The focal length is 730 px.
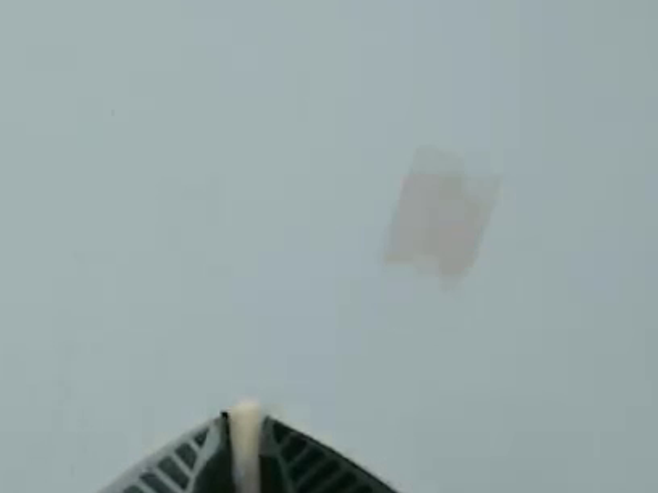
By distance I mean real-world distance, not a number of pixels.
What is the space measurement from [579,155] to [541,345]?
0.354 ft

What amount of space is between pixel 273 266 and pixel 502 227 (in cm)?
12.9

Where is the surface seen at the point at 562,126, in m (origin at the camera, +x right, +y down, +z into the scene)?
(0.126, -0.065, 0.408)

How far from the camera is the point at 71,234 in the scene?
340 millimetres

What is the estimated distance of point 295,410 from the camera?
380 millimetres

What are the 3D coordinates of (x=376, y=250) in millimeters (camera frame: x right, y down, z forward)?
(25, 2, 384)

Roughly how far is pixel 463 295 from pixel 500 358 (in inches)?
1.76

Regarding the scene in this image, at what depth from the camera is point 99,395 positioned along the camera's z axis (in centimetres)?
35.0

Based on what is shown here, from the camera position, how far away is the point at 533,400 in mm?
420

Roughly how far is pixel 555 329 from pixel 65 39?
29.8cm

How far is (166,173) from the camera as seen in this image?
0.350m

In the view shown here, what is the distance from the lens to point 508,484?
1.384ft

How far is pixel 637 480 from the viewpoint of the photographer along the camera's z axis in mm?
446

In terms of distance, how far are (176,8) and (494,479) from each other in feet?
1.003

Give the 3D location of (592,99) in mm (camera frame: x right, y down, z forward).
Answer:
(144, -80, 412)

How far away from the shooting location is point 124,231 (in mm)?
347

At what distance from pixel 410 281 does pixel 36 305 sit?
18.9cm

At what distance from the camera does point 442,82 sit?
0.387m

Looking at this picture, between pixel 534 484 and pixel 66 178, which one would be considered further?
pixel 534 484
